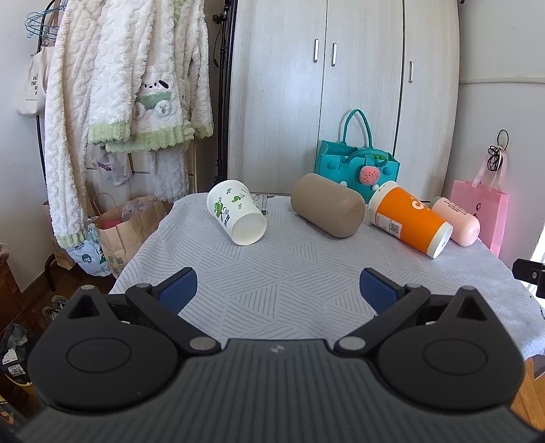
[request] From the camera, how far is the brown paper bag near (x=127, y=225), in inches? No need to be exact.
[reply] approximately 34 inches
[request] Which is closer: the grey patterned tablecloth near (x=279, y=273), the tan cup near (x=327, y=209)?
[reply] the grey patterned tablecloth
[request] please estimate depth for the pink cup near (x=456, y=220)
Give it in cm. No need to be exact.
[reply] approximately 38 centimetres
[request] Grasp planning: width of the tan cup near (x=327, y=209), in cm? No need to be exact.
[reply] approximately 8 centimetres
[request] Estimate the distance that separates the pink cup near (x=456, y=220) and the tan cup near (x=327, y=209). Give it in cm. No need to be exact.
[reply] approximately 26 centimetres
